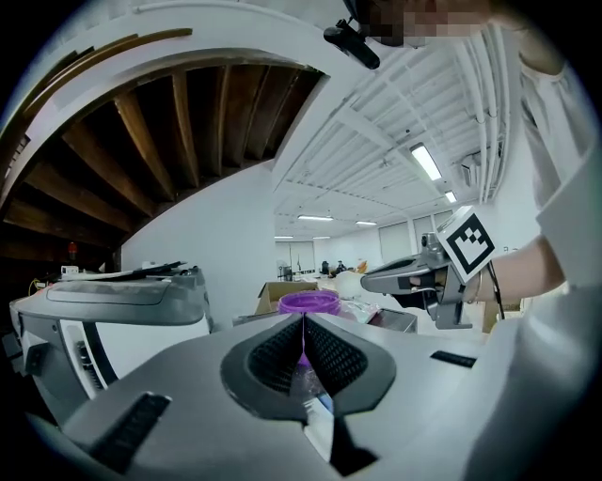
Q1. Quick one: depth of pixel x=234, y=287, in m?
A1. Maybe 1.438 meters.

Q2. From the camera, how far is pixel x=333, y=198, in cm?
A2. Roughly 329.2 centimeters.

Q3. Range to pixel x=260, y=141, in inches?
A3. About 52.8 inches from the camera.

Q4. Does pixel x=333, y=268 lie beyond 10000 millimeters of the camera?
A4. no

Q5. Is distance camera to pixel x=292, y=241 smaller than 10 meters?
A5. yes

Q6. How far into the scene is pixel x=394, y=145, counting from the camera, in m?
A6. Its depth is about 1.517 meters.

